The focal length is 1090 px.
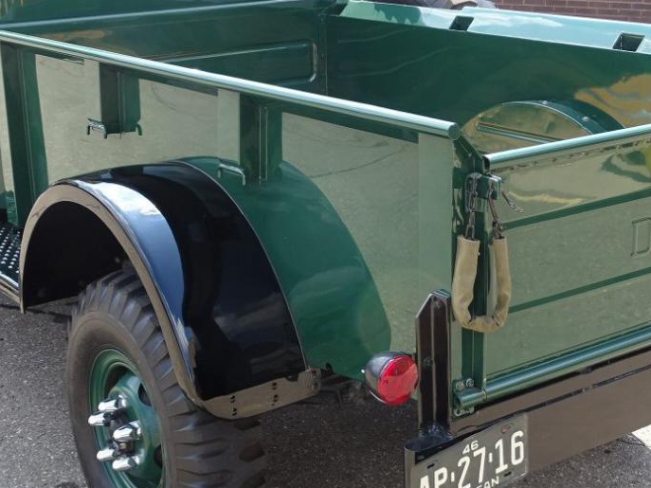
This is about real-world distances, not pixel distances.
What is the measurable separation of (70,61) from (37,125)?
16.4 inches

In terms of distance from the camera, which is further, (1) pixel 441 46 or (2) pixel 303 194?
(1) pixel 441 46

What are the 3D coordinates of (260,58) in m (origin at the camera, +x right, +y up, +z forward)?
(-0.27, 0.77, 4.49)

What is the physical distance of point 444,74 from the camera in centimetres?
427

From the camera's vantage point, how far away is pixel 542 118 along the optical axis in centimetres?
393

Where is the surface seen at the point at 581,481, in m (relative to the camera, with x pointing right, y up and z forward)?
(0.81, -0.76, 3.51)

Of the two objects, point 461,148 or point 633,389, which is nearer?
point 461,148

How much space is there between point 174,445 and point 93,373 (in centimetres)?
53

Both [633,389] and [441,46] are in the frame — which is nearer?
[633,389]

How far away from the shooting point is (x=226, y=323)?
2574 mm

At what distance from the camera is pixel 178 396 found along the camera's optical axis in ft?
8.66

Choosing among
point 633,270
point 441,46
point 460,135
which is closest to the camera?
point 460,135

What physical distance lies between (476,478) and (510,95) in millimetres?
2055

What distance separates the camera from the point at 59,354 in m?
4.36

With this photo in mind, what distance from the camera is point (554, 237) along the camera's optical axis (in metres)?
2.38

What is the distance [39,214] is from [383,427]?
143 centimetres

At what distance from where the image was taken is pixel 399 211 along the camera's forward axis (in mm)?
2340

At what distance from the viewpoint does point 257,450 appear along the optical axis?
8.93ft

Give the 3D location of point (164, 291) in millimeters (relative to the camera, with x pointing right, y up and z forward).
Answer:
(-383, -112, 2603)

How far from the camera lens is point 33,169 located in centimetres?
376

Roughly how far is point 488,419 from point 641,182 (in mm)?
656

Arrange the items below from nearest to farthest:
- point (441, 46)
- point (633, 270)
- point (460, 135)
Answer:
1. point (460, 135)
2. point (633, 270)
3. point (441, 46)

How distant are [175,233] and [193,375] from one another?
372 millimetres
